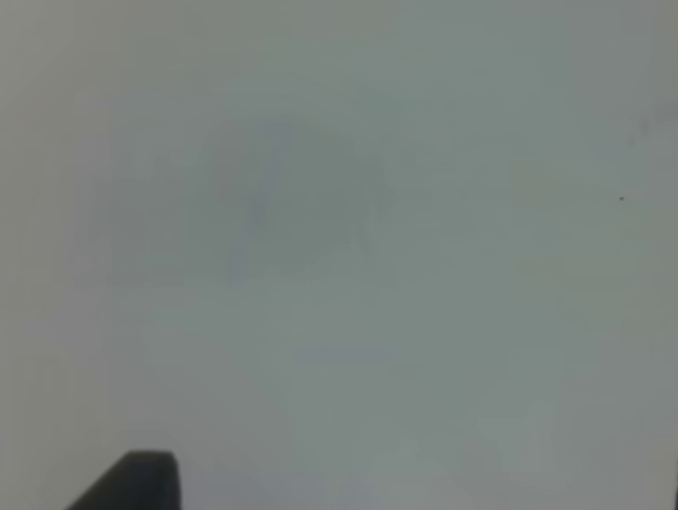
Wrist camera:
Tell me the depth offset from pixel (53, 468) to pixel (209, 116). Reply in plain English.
The front-to-back separation from pixel (53, 468) back to pixel (209, 116) is 3.4 inches.
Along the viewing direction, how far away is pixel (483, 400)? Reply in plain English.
Pixel (483, 400) appears at a camera distance of 14.7 inches.
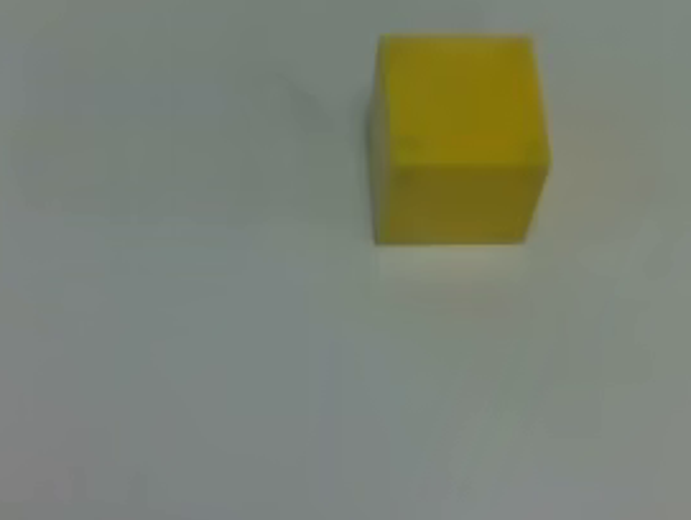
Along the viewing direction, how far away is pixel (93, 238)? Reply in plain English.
Pixel (93, 238) appears at a camera distance of 15.4 inches.
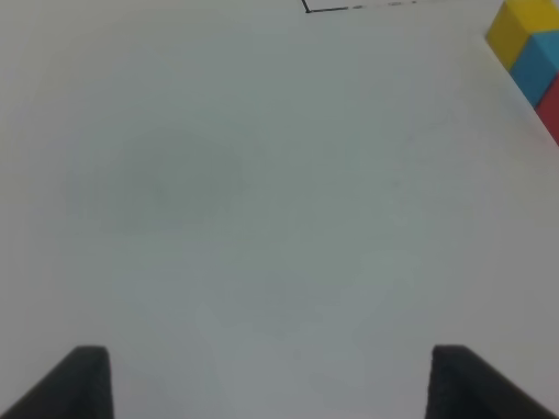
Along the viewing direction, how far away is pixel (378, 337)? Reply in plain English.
Pixel (378, 337) appears at a camera distance of 14.7 inches.
